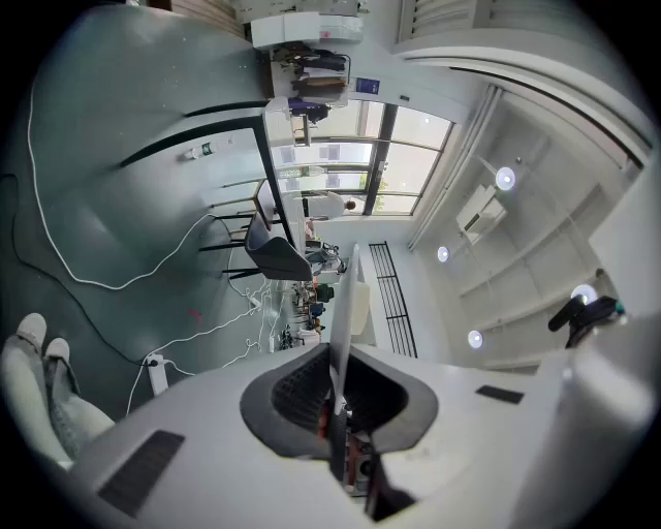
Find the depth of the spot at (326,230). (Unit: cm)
563.8cm
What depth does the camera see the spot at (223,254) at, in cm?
127.2cm
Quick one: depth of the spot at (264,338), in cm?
198.6cm
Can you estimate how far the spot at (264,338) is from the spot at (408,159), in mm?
5576mm
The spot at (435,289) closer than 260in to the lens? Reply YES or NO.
YES
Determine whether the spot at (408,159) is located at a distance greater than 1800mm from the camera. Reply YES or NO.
YES
